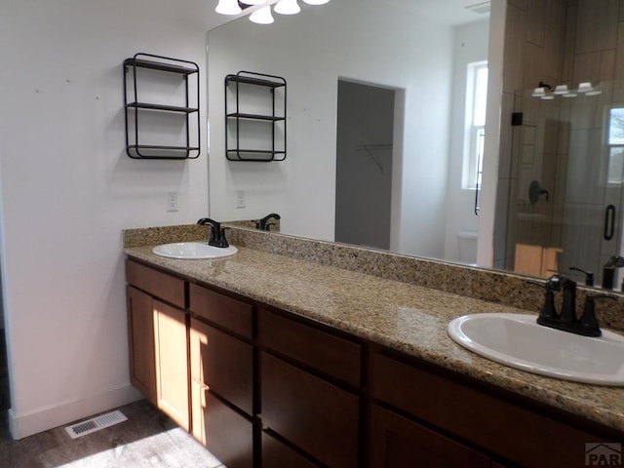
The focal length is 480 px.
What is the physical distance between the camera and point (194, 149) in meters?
2.65

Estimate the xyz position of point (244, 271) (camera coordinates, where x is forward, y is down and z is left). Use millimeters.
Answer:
(2012, 157, 284)

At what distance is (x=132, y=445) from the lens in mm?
2252

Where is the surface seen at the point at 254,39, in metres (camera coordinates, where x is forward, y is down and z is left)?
(2.57, -1.04, 0.30)

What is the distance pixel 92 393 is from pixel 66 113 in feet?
4.68

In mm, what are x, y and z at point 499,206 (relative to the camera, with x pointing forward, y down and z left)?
(1602, -93, -625)

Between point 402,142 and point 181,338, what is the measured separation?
127cm

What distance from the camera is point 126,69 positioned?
242cm

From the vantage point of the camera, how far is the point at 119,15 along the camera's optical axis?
240 cm

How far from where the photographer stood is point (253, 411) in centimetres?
175

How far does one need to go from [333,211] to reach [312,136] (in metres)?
0.43

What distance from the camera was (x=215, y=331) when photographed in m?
1.91

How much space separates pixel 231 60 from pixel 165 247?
1.09 m

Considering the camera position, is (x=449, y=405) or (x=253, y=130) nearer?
(x=449, y=405)

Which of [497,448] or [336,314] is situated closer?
[497,448]

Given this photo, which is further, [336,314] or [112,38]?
[112,38]

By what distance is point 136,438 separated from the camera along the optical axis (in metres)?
2.31

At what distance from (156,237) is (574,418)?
2215 millimetres

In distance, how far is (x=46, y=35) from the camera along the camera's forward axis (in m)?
2.21

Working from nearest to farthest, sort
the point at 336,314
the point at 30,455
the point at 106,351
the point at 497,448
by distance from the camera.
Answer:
the point at 497,448 → the point at 336,314 → the point at 30,455 → the point at 106,351

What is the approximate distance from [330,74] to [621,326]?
1569mm

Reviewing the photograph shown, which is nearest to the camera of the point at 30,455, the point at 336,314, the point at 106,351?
the point at 336,314

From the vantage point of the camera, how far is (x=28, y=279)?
2266 millimetres
